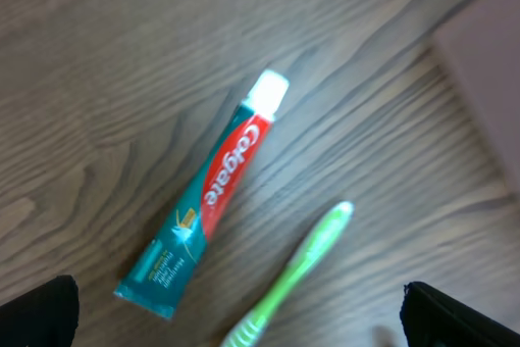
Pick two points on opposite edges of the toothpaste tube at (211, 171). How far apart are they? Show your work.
True span ≈ 14.5 cm
Endpoints: (142, 305), (265, 70)
Span in pixels = √((265 - 142)² + (305 - 70)²) = 265 px
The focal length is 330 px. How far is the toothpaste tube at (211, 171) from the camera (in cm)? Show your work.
Depth = focal length · true span / span in pixels = 330 · 14.5 / 265 = 18.1 cm
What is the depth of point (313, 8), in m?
0.190
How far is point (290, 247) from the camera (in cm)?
19.2
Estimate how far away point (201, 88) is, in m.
0.191
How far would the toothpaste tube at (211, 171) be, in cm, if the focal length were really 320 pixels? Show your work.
Depth = focal length · true span / span in pixels = 320 · 14.5 / 265 = 17.5 cm
